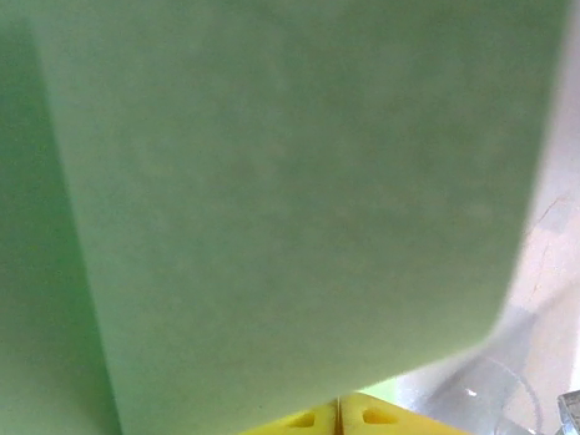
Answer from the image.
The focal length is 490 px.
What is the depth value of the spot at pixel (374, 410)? 8.0 cm
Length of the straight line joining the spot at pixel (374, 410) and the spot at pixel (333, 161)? 4.2 cm
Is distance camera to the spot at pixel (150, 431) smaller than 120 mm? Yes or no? yes
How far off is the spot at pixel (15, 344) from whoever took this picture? 4.8 cm
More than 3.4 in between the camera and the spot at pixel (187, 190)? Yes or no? no
